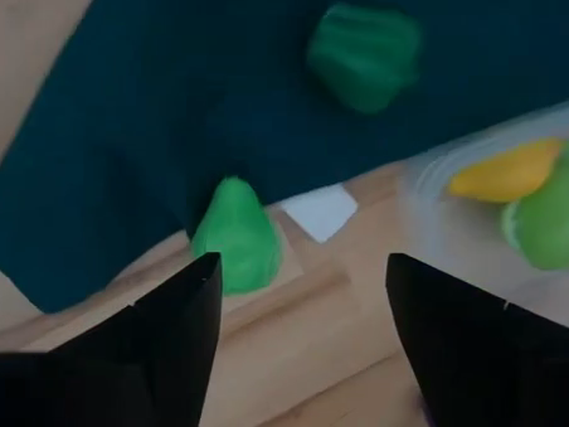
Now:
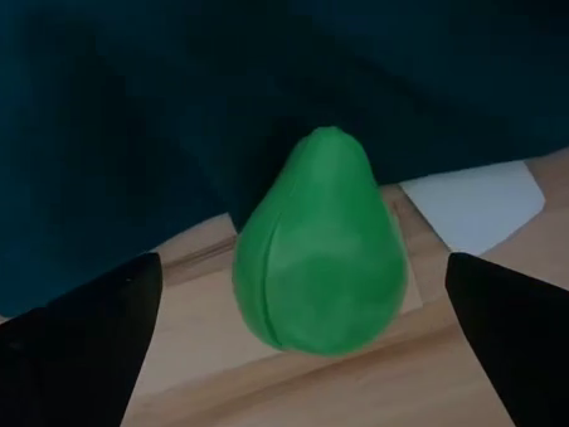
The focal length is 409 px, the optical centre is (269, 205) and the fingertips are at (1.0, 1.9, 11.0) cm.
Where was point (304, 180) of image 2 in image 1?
[222, 206]
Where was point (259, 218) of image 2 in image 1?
[201, 230]
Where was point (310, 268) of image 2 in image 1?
[231, 253]
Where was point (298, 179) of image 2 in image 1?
[220, 206]
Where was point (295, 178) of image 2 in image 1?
[218, 205]
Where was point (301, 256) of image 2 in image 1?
[226, 247]
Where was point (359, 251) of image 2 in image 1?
[253, 239]
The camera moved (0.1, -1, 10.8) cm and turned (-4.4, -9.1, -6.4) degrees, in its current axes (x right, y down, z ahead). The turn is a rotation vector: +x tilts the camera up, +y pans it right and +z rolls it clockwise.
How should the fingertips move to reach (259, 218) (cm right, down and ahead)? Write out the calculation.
Match in image 1: (201, 230)
Lens distortion: small, but the point shifts too little to triangulate reliably
Depth ≈ 10.9 cm
Right of the camera = (x - centre x) × depth / focal length = (259 - 269) × 10.9 / 409 = -0.3 cm
Down from the camera = (y - centre y) × depth / focal length = (218 - 205) × 10.9 / 409 = 0.3 cm
From the fingertips = (right, down, depth) - fingertips = (-0.3, 0.3, 10.9) - (1.0, 1.9, 11.0) = (-1.3, -1.6, -0.1) cm
Would the fingertips close on that exact spot? maybe
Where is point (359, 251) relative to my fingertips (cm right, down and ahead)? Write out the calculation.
Match in image 1: (253, 239)
Lens distortion: small
Corrected for the turn = (253, 239) rotated by (4.4, 9.1, 6.4) degrees = (316, 209)
Disparity in x = 316 - 359 = -43 px
Pixels from centre = 316 - 269 = 47 px
Depth = (focal length × move right - pixels from centre × move ahead) / disparity = (409 × 0.1 - 47 × 10.8) / (-43) = (40.9 - 507.6) / (-43) = -466.7 / (-43) = 10.9 cm
Right of the camera = (x - centre x) × depth / focal length = (359 - 269) × 10.9 / 409 = 2.4 cm
Down from the camera = (y - centre y) × depth / focal length = (251 - 205) × 10.9 / 409 = 1.2 cm
From the fingertips = (right, down, depth) - fingertips = (2.4, 1.2, 10.9) - (1.0, 1.9, 11.0) = (1.4, -0.7, -0.1) cm
Would the fingertips close on that exact spot? yes
